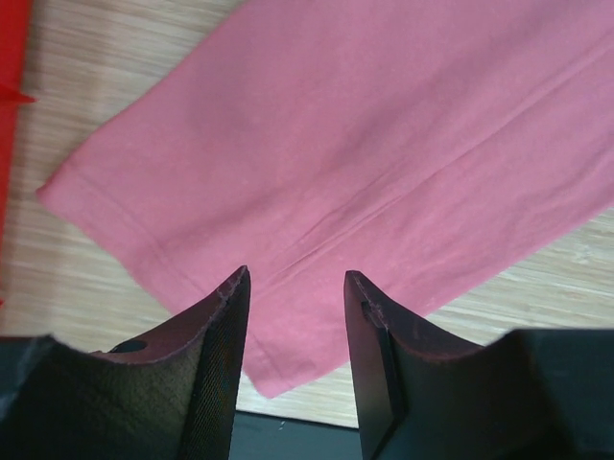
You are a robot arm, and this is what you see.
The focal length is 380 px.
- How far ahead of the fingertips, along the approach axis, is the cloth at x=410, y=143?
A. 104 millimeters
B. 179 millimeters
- A
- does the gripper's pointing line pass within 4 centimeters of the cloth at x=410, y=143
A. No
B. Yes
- A
